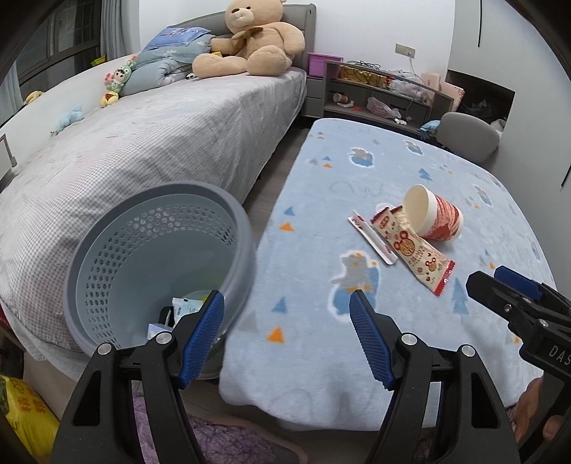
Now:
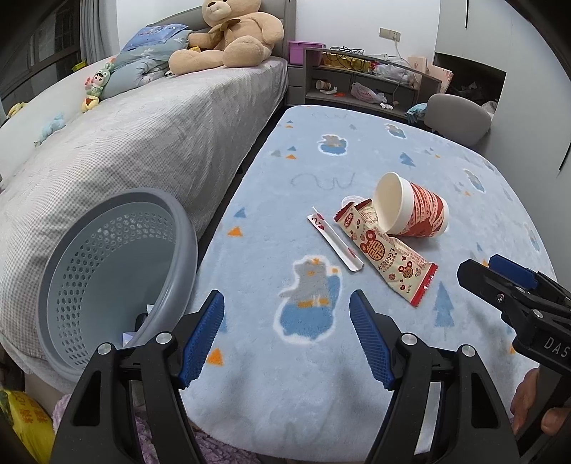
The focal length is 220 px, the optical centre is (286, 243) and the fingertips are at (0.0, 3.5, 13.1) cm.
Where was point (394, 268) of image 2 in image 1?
[422, 263]
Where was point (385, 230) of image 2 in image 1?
[414, 231]
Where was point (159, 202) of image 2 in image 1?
[209, 195]
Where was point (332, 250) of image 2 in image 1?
[370, 247]
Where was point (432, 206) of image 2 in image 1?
[450, 214]
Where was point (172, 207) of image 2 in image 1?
[228, 200]
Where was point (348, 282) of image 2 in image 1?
[385, 274]
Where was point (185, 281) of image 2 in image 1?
[250, 266]
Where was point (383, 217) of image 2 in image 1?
[411, 221]
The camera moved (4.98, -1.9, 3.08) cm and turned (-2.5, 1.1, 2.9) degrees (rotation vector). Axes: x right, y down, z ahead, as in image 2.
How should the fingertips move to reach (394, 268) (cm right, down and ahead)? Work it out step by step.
In image 1: (422, 263)
Lens distortion: too large to triangulate
Depth ~ 19.1 cm
Right of the camera ~ 10.3 cm
Down from the camera ~ 2.4 cm
From the fingertips = (right, down, depth) - fingertips = (10.3, 2.4, 19.1) - (0.0, 3.5, 13.1) = (10.3, -1.1, 6.0) cm
Between the fingers? no
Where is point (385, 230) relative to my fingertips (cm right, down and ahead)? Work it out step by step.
In image 1: (414, 231)
Lens distortion: too large to triangulate
Depth ~ 21.2 cm
Right of the camera ~ 10.3 cm
Down from the camera ~ -1.4 cm
From the fingertips = (right, down, depth) - fingertips = (10.3, -1.4, 21.2) - (0.0, 3.5, 13.1) = (10.3, -4.9, 8.1) cm
Between the fingers? no
